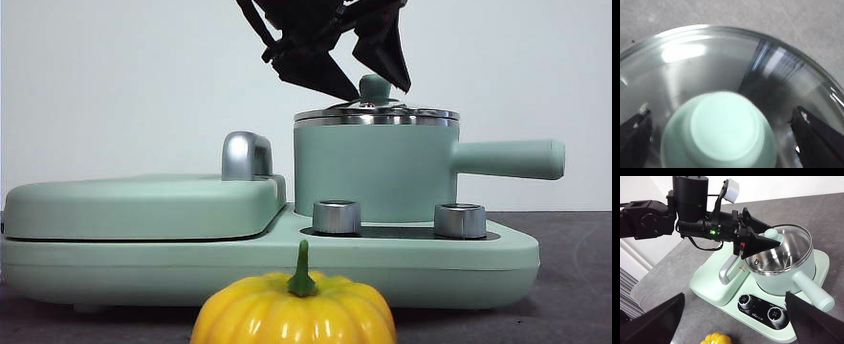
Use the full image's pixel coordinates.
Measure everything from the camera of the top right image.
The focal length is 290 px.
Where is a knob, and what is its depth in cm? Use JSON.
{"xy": [722, 142], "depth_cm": 10.4}
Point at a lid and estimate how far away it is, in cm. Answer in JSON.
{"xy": [699, 59], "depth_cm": 17.8}
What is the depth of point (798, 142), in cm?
11.3
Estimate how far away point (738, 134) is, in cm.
10.6
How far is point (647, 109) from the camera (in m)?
0.131
